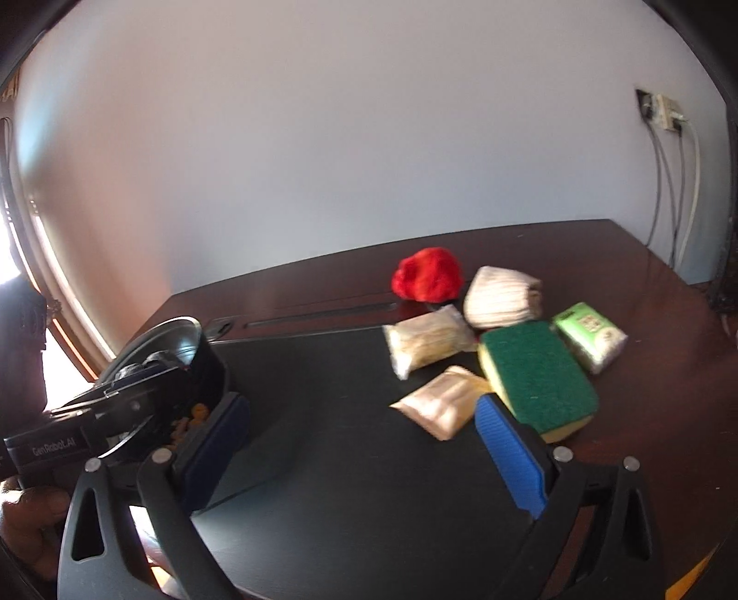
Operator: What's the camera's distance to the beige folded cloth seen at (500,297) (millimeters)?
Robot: 233 mm
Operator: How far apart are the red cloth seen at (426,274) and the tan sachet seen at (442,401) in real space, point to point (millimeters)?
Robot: 160 mm
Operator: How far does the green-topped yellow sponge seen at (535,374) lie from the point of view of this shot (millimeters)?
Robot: 170 mm
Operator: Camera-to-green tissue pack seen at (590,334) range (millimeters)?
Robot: 184 mm
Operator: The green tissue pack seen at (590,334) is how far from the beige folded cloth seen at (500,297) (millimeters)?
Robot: 92 mm
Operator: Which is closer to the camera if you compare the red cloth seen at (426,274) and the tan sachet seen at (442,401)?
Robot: the tan sachet
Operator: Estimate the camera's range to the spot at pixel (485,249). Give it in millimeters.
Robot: 386 mm
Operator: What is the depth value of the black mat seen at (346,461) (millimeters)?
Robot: 187 mm
